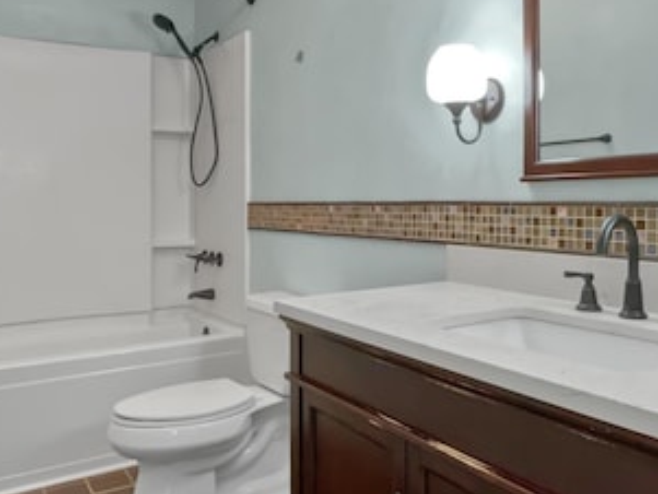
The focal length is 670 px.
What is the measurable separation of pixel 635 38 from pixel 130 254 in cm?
286

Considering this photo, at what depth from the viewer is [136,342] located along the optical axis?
134 inches

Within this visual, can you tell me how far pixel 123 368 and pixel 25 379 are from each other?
0.39m

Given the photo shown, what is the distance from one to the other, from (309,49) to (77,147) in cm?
149

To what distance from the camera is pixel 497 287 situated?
5.77 ft

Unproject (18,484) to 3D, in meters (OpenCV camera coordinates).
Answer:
(-1.23, 0.95, 2.65)

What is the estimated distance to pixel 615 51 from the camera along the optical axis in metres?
1.53

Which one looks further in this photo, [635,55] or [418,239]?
[418,239]

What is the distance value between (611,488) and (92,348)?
293cm

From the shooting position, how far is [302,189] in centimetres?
277

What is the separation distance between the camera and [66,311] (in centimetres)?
352

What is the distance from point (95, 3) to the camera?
377cm

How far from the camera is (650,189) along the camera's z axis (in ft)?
4.64

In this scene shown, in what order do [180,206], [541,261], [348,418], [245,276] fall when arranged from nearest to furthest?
[348,418] → [541,261] → [245,276] → [180,206]

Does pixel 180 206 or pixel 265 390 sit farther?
pixel 180 206

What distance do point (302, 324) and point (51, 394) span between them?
173 centimetres

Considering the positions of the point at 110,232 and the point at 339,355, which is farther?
the point at 110,232

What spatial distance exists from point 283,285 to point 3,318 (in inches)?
58.1

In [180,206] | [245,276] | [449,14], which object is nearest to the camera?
[449,14]

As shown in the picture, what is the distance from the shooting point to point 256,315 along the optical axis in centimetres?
267

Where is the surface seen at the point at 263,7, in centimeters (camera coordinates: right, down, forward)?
(-28, -103, 314)

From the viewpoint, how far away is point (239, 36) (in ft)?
11.0

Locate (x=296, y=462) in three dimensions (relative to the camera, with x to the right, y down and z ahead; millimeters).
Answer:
(-72, 490, 1477)
